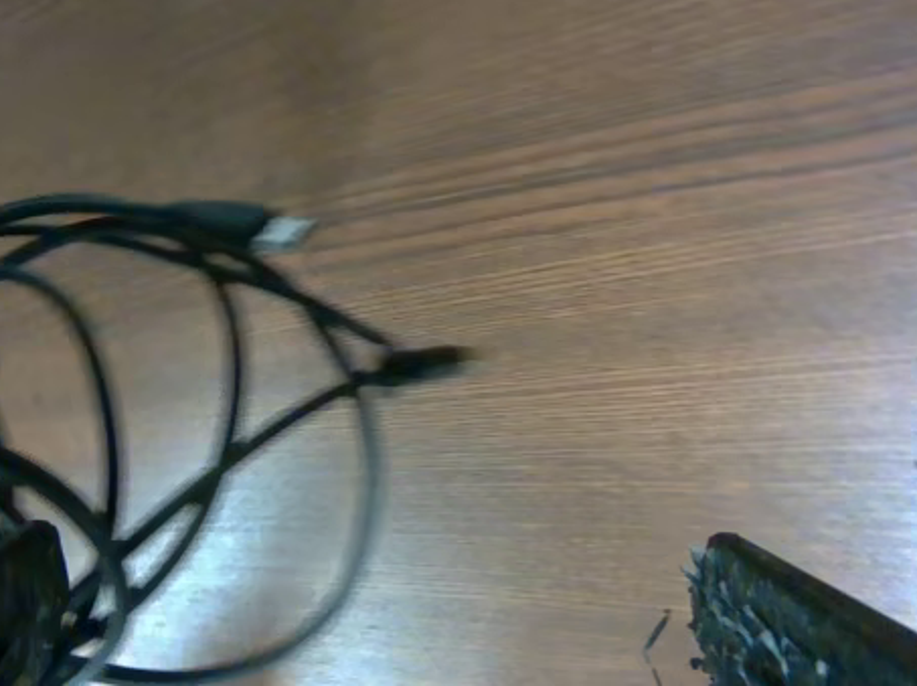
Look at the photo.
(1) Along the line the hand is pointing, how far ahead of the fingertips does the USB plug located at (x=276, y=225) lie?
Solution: roughly 24.2 cm
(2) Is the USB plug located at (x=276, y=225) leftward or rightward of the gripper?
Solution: left
